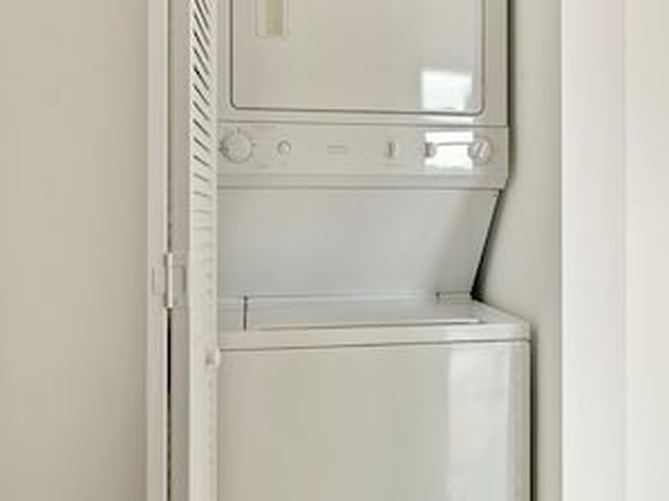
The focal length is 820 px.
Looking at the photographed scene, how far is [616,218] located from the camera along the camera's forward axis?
1.67 metres

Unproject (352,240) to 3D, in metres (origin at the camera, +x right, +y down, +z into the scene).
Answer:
(0.05, -0.03, 2.13)

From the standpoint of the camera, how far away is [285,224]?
2.08 m

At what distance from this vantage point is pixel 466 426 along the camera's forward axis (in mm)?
1790

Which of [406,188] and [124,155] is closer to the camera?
[124,155]

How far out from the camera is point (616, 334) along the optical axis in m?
1.67

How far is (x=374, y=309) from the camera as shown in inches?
80.7

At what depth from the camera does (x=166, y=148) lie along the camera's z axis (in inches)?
43.5

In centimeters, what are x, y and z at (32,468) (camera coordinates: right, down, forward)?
(-54, 39, 151)

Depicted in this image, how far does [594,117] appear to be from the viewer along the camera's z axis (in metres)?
1.67

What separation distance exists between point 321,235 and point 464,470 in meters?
0.69

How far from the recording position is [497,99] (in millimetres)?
2035

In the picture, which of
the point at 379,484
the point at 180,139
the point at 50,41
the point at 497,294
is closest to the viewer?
the point at 180,139

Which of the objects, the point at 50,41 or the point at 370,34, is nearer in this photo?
the point at 50,41

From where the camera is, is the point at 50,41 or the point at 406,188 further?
the point at 406,188

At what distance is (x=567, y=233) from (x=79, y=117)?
0.96m

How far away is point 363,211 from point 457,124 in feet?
1.04

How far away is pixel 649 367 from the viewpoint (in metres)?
2.28

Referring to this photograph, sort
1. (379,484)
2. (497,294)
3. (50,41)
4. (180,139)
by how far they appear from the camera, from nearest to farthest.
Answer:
(180,139)
(50,41)
(379,484)
(497,294)

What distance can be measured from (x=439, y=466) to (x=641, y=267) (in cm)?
91

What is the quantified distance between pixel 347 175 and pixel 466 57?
1.38 ft

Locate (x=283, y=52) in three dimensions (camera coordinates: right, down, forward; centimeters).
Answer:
(-12, -47, 198)

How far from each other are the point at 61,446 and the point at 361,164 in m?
0.92
